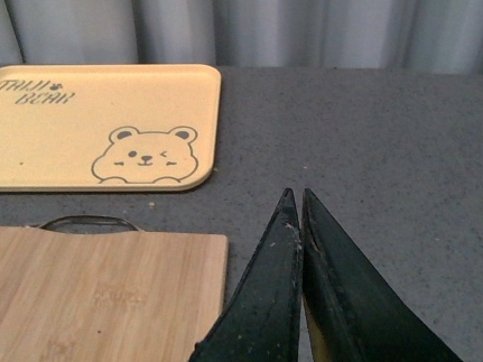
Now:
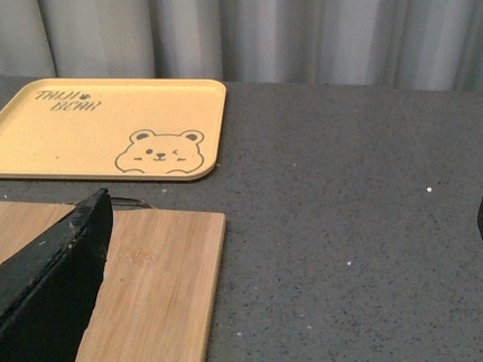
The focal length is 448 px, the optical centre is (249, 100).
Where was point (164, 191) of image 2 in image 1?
[151, 204]
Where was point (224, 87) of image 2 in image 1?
[219, 74]
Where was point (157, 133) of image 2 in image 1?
[142, 131]
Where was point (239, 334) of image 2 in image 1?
out of view
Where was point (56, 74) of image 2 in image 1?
[23, 60]
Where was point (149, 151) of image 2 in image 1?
[132, 154]
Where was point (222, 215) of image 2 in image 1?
[223, 238]
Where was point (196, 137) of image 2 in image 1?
[188, 134]
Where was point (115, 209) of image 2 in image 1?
[92, 231]
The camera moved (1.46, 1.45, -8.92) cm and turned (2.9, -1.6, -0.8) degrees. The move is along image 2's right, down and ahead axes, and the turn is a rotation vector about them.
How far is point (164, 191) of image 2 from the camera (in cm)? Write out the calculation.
Match in image 1: (151, 204)
Lens distortion: small
Without the rotation = (151, 204) rotated by (-2.9, 1.6, 0.8) degrees = (161, 226)
Parallax in y = 226 - 191 = 35 px
Pixels from centre = 226 - 100 = 126 px
Depth = (focal length × move down - pixels from centre × move ahead) / parallax = (448 × 1.45 - 126 × (-8.92)) / 35 = (649.6 - (-1123.92)) / 35 = 1773.52 / 35 = 50.7 cm
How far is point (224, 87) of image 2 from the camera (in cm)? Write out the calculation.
Match in image 1: (219, 74)
Lens distortion: small
Without the rotation = (219, 74) rotated by (-2.9, 1.6, 0.8) degrees = (232, 96)
Parallax in y = 96 - 87 = 9 px, too small to triangulate
Depth ≈ 68.3 cm
